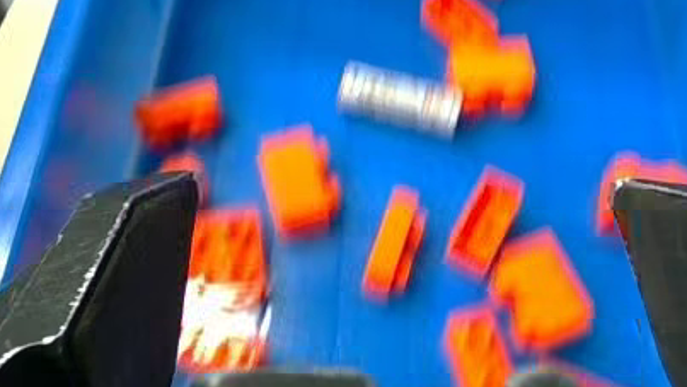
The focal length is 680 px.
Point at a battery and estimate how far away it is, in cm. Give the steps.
Pixel: (386, 96)
Edges: (340, 83), (459, 114)
Size in the image = sqrt((459 - 340)^2 + (114 - 83)^2) = 123 px
Actual size ≈ 4.5 cm
Depth = focal length * actual size / size in the image = 680 * 4.5 / 123 = 24.9 cm
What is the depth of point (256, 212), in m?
0.233
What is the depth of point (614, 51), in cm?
27.3
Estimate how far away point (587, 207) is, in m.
0.239
